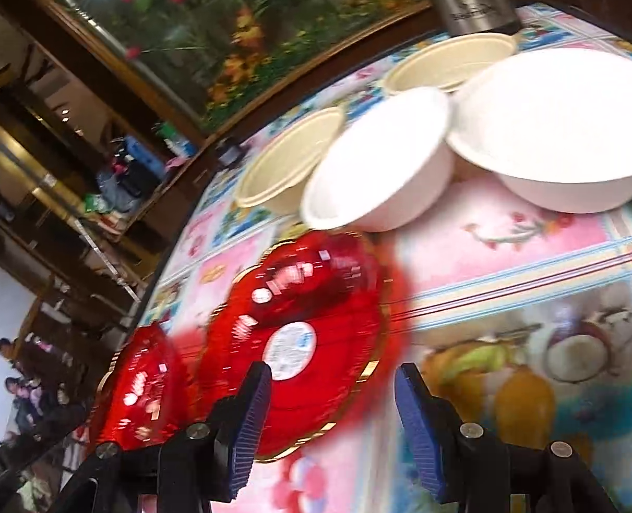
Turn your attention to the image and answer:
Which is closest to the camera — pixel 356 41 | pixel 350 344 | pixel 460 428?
pixel 460 428

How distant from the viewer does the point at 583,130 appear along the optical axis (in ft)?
0.507

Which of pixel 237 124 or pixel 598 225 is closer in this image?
pixel 598 225

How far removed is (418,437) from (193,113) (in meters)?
1.720

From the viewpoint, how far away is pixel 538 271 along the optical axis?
13.8 cm

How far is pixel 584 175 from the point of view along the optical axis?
0.093 metres

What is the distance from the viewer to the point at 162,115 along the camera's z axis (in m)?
1.380

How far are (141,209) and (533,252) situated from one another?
6.325 feet

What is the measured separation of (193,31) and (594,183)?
1563mm

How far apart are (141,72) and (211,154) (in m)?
0.607

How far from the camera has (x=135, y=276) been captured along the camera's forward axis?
2207 millimetres

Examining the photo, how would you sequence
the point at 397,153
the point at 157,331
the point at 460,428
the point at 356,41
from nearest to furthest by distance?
1. the point at 460,428
2. the point at 397,153
3. the point at 157,331
4. the point at 356,41

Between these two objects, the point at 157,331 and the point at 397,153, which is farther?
the point at 157,331

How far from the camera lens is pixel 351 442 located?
0.480ft

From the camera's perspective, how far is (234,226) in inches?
16.78

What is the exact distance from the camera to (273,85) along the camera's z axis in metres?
1.253

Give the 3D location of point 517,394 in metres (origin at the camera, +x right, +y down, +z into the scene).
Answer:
(0.088, 0.059, 0.110)

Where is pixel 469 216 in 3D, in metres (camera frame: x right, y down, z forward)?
(0.098, -0.028, 0.189)

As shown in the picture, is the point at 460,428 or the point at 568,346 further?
the point at 568,346

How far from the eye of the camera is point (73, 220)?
1938 millimetres

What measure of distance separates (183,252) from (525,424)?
1.750ft

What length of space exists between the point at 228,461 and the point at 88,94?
1.950m

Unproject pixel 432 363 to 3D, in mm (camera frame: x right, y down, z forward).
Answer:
(59, 53, 148)
